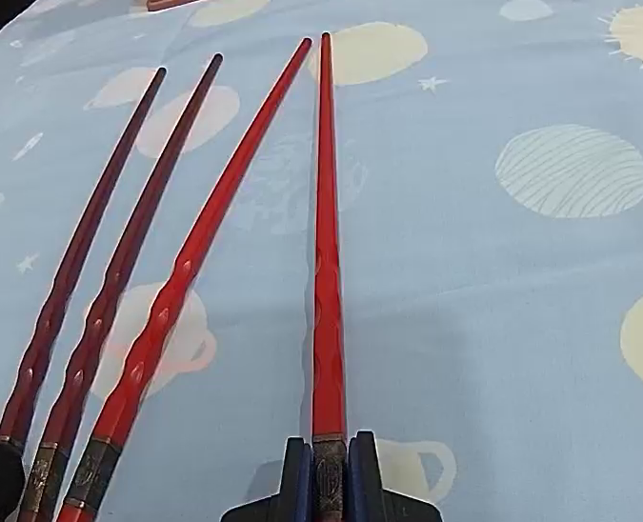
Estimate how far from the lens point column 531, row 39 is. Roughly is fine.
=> 230 mm
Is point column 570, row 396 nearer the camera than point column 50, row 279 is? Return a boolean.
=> true
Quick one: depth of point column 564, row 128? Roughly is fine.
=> 187 mm
